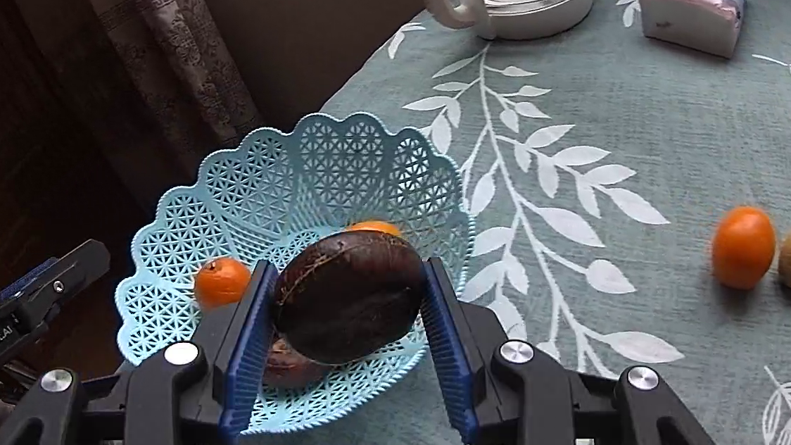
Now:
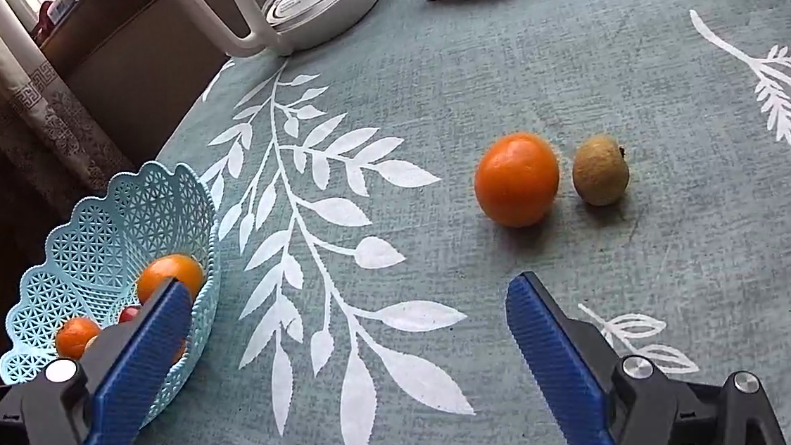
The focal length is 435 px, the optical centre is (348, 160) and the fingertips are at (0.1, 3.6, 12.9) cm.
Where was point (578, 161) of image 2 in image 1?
[789, 246]
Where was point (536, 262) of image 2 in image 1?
[740, 322]
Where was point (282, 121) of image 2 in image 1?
[497, 109]
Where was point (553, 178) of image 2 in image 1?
[770, 255]
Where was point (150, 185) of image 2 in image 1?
[354, 137]
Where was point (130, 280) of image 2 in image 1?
[294, 230]
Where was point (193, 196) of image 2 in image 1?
[416, 166]
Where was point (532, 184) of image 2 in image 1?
[759, 256]
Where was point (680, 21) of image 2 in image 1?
out of view
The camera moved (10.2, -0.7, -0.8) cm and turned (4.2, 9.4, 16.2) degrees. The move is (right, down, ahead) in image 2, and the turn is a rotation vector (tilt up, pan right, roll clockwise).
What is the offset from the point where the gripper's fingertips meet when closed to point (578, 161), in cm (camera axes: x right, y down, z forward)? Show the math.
Same point in image 1: (789, 246)
Lens distortion: too large to triangulate
Estimated depth ≈ 16.6 cm
Right of the camera ≈ 9.7 cm
Down from the camera ≈ 0.0 cm
Offset = (right, down, depth) - fingertips = (9.7, 0.0, 16.6) - (0.1, 3.6, 12.9) = (9.6, -3.6, 3.7) cm
Between the fingers? no
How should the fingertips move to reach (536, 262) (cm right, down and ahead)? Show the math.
Same point in image 1: (740, 322)
Lens distortion: too large to triangulate
Estimated depth ≈ 16.9 cm
Right of the camera ≈ 8.0 cm
Down from the camera ≈ 4.4 cm
Offset = (right, down, depth) - fingertips = (8.0, 4.4, 16.9) - (0.1, 3.6, 12.9) = (7.9, 0.8, 4.0) cm
Between the fingers? no
